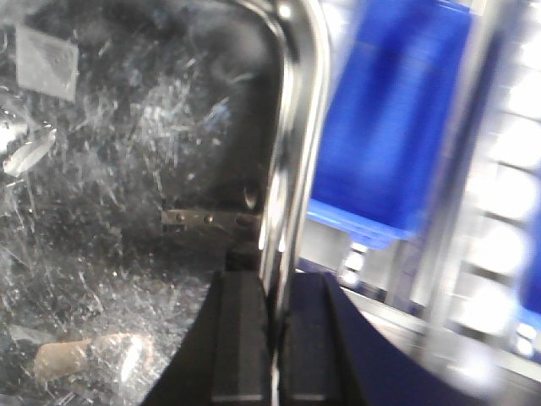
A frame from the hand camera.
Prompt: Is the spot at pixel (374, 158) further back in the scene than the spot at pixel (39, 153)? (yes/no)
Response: Yes

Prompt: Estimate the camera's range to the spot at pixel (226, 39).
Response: About 12.9cm

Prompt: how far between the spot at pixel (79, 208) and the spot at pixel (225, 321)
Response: About 8.4cm

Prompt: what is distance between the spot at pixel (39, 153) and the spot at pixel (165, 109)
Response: About 4.9cm

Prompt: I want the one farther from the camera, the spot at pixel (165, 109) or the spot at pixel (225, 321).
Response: The spot at pixel (165, 109)

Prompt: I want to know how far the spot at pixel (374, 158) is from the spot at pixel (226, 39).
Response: About 50.3cm

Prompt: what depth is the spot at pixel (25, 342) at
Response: About 15.7cm

